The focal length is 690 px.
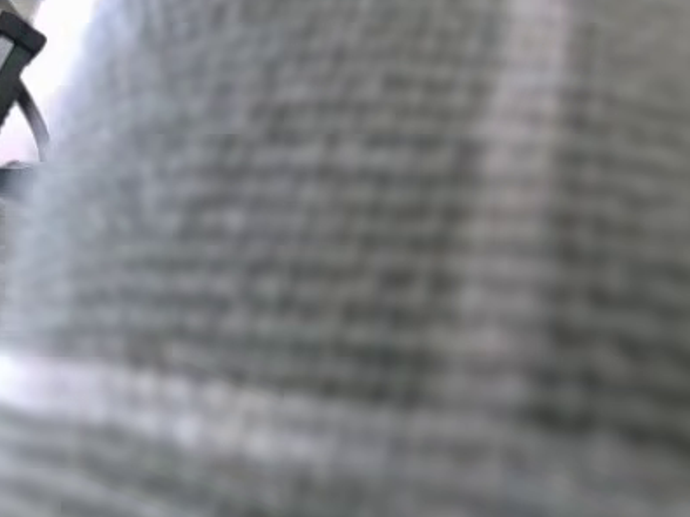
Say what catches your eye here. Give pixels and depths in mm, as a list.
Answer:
- plaid cloth (457,255): 53 mm

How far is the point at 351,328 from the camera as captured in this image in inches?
2.10

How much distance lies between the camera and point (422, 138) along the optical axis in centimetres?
5.5

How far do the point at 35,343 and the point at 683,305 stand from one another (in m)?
0.052

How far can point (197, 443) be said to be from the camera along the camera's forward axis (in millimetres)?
53

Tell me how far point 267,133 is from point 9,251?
1.21 inches

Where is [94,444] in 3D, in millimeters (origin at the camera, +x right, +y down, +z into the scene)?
(-20, 15, 54)

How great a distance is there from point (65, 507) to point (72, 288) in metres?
0.018

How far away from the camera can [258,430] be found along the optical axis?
0.052 metres

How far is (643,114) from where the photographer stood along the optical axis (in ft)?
0.179

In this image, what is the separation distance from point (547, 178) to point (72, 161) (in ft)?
0.138

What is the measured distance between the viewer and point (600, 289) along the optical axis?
2.06 inches

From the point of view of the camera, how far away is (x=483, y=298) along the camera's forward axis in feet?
0.172

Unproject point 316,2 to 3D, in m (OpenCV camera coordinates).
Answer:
(-0.002, -0.022, 0.057)

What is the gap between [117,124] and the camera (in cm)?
6.0
